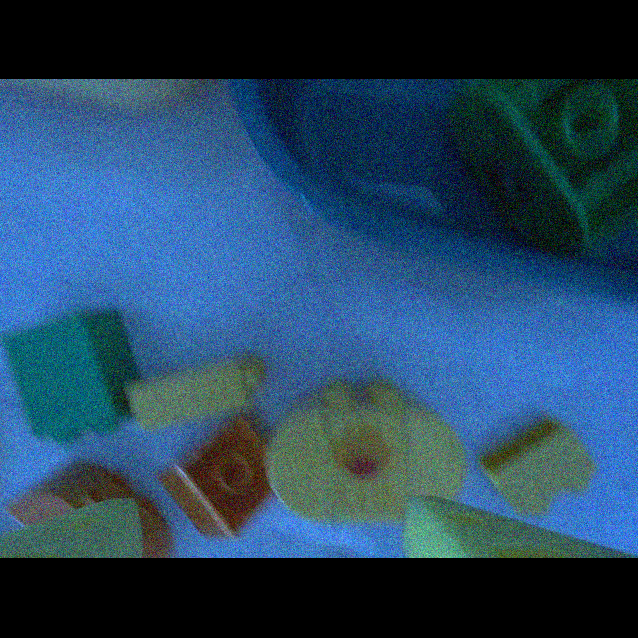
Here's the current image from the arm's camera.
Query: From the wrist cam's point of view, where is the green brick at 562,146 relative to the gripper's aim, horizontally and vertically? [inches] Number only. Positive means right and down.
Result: (3.1, -2.6)
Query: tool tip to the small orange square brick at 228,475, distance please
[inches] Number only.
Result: 2.9
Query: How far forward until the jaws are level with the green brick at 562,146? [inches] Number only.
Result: 2.6
